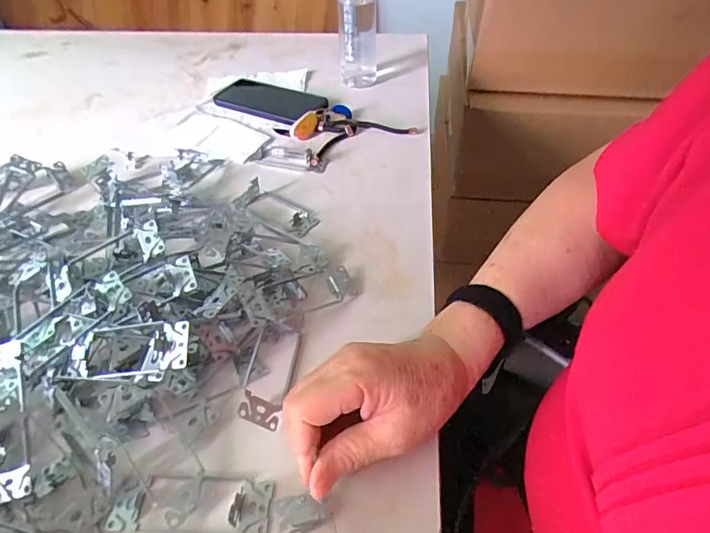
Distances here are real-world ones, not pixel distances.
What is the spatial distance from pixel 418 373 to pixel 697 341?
150mm

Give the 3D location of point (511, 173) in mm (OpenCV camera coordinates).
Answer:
(316, -187, 901)

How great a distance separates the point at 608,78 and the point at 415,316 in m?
0.656

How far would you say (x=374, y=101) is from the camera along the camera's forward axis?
2.270ft

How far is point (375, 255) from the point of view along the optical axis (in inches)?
17.66

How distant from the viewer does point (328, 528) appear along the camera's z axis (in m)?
0.284

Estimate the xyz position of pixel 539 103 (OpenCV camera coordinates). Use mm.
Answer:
(334, -294, 807)

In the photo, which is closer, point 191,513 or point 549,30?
point 191,513

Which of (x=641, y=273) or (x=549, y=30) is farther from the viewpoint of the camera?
(x=549, y=30)

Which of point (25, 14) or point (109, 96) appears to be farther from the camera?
point (25, 14)

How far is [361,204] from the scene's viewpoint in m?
0.500

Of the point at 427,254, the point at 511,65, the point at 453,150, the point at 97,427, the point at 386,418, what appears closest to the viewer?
the point at 386,418

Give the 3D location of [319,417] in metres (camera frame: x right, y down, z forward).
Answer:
(-0.022, 0.093, 0.273)

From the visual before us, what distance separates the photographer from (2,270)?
1.364ft

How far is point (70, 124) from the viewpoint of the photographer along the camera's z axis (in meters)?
0.663

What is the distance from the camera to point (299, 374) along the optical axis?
0.365 meters

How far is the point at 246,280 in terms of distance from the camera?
16.17 inches

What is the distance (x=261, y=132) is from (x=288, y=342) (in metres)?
0.340

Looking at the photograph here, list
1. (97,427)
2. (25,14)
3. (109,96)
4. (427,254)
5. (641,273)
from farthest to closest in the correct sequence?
(25,14), (109,96), (427,254), (97,427), (641,273)

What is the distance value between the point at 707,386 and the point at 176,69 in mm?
816

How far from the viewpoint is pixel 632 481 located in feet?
0.627

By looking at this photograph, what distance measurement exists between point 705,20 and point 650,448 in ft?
2.809

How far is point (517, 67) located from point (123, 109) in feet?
2.133
